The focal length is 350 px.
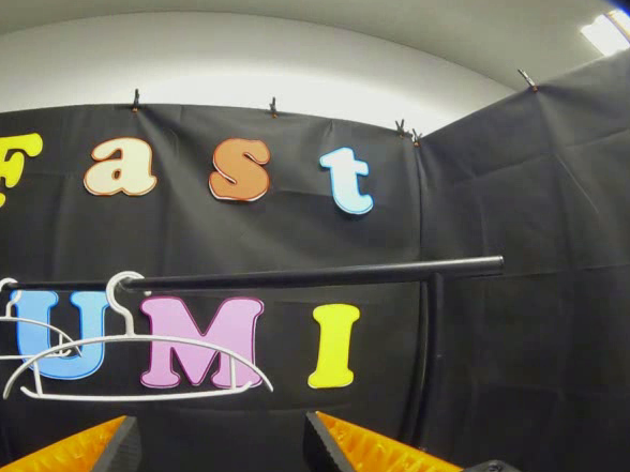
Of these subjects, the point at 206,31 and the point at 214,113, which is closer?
the point at 214,113

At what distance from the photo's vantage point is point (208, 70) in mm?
1670

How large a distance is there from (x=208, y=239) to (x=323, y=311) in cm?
43.2

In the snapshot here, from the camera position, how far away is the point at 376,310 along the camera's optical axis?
1110 mm

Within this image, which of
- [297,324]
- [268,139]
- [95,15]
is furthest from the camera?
[95,15]

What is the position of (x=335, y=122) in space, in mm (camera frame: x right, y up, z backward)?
(110, 531, -1366)

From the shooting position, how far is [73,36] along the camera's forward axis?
1383 millimetres

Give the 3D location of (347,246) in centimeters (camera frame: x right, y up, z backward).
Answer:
(11.2, -3.9, -115.9)

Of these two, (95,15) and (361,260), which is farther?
(95,15)

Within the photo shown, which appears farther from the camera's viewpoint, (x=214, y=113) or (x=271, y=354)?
(x=214, y=113)

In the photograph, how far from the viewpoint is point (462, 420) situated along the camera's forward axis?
2.999 feet

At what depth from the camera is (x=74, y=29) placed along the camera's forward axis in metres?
1.40

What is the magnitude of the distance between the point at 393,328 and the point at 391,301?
0.337ft

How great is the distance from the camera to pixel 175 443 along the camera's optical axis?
0.73m

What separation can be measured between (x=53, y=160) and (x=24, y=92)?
85.0 cm

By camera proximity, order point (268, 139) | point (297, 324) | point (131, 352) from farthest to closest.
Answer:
point (268, 139)
point (297, 324)
point (131, 352)

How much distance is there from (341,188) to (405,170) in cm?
36.0

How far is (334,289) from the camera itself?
3.521 ft

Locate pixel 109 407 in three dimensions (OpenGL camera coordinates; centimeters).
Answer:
(-55.0, -55.6, -72.5)

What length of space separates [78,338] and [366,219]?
1.04 meters

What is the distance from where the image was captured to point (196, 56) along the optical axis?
170.1 cm

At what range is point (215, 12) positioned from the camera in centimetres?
194.5

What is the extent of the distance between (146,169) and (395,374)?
1137 mm
